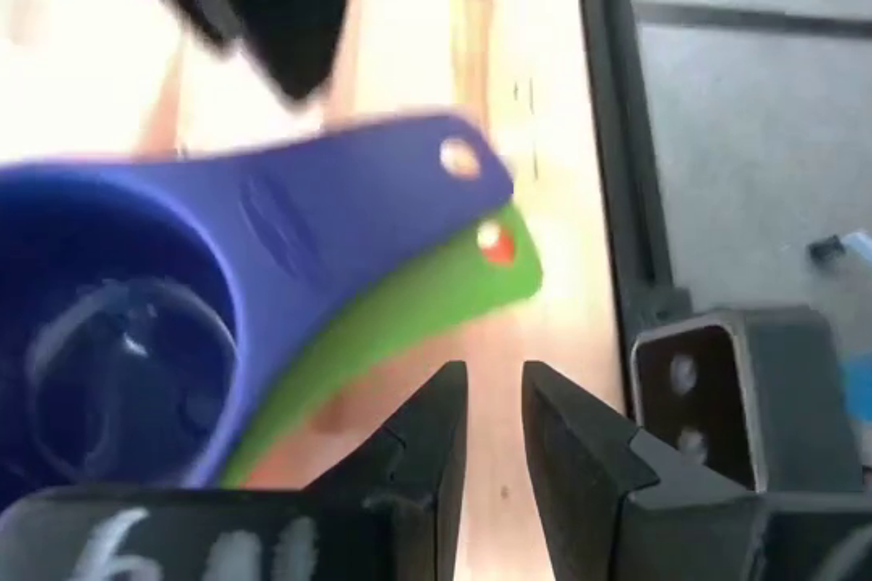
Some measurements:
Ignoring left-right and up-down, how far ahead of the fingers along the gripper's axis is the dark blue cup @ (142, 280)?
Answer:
approximately 0.022 meters
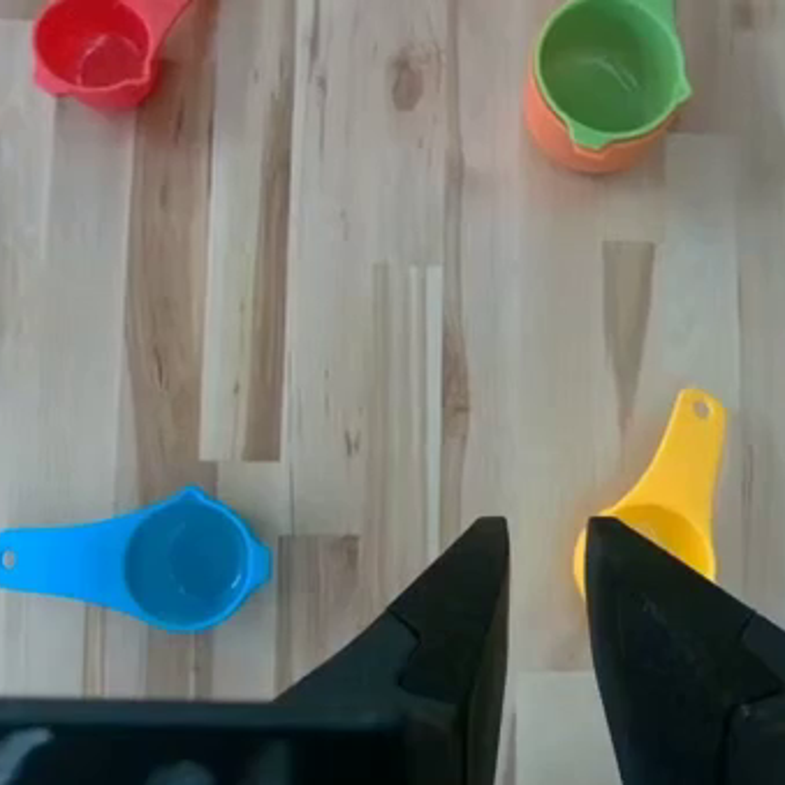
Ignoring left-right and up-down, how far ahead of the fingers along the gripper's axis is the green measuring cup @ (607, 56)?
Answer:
approximately 0.381 meters
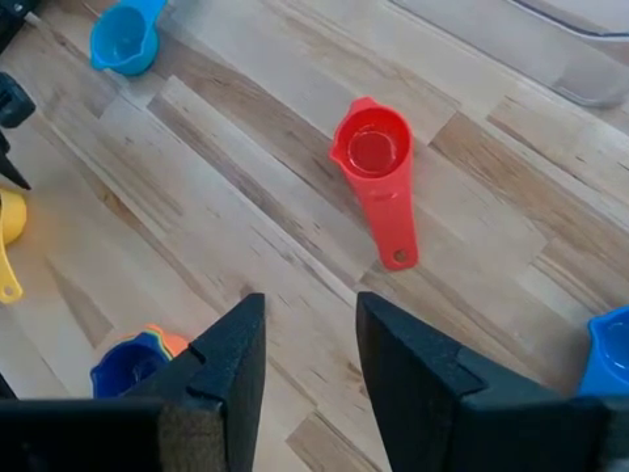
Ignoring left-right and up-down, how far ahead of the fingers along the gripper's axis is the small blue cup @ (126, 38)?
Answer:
approximately 0.382 meters
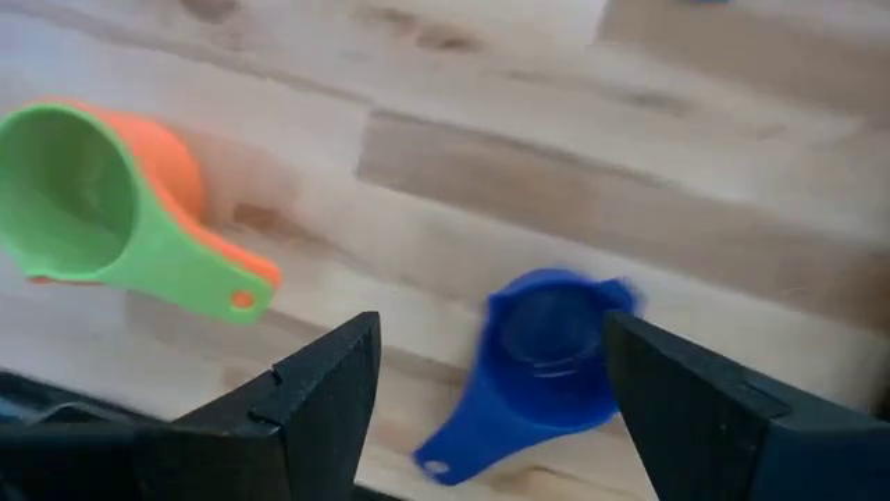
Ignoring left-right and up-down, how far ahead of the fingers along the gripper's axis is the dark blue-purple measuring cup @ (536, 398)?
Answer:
approximately 0.093 meters
